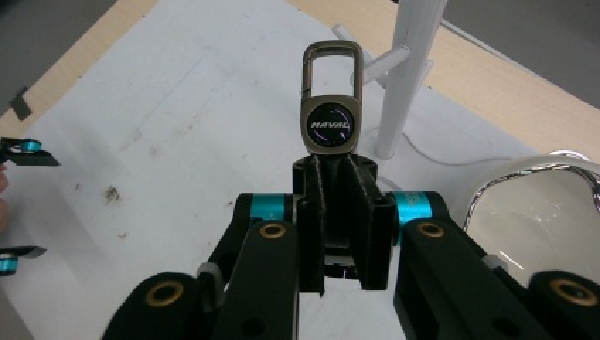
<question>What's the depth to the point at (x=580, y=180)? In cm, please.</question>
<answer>21.0</answer>
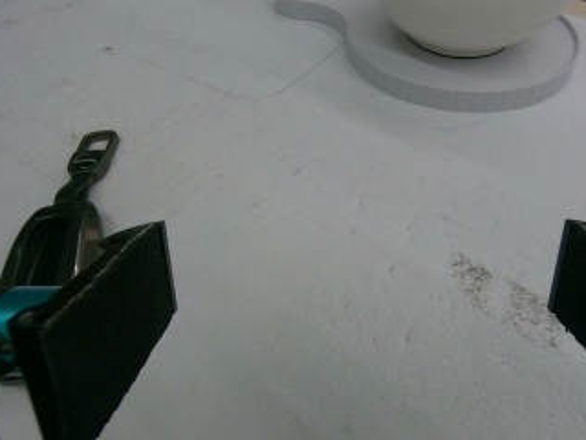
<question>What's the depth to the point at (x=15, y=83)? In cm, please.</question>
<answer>31.6</answer>
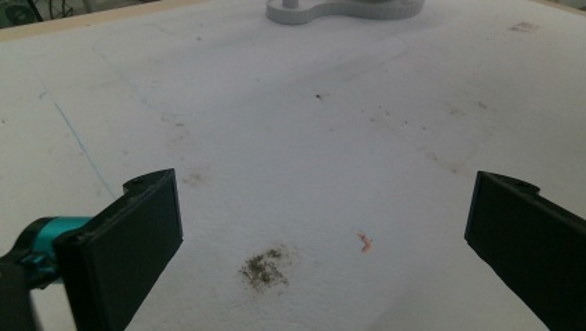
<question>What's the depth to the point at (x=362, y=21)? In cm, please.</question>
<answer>42.5</answer>
